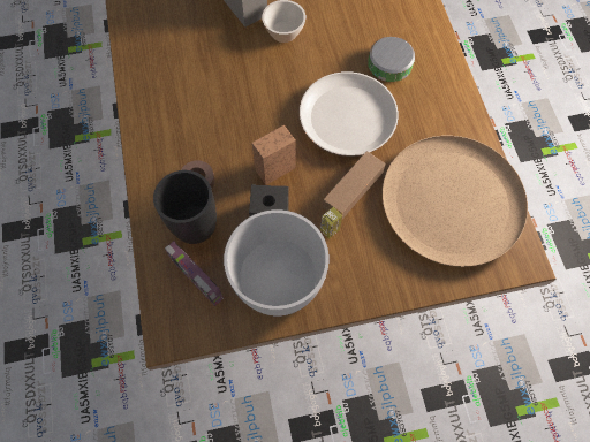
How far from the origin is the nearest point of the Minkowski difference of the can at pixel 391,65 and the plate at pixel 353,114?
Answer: 18 mm
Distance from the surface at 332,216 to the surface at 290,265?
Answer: 106 mm
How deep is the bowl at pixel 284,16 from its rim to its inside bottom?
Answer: 38 mm
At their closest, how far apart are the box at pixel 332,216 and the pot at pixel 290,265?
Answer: 31 mm
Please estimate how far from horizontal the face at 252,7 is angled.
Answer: 90°
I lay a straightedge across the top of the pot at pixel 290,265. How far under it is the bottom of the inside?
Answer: 88 mm
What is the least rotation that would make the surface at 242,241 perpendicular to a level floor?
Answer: 7°
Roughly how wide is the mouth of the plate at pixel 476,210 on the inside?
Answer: 243 mm
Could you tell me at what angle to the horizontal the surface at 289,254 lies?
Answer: 0°
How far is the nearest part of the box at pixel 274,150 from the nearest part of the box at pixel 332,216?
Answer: 118 mm
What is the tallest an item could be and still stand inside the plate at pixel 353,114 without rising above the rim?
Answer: 17 mm
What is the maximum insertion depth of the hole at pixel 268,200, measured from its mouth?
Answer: 25 mm
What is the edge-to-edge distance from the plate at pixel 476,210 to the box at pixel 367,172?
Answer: 7 mm
